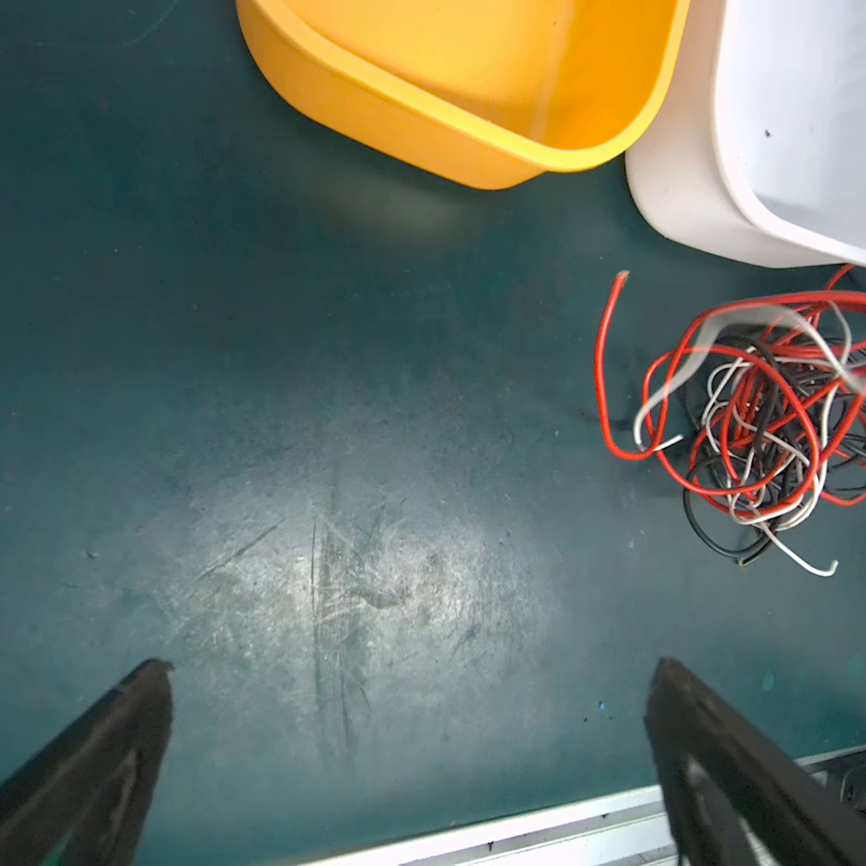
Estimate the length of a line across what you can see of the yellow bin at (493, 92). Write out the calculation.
True size ≈ 14.3 cm
Edges: (279, 94), (664, 94)
Size in the image = 664 − 279 = 385 px
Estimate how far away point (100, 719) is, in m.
0.076
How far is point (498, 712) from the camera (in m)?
0.256
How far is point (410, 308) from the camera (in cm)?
22.3
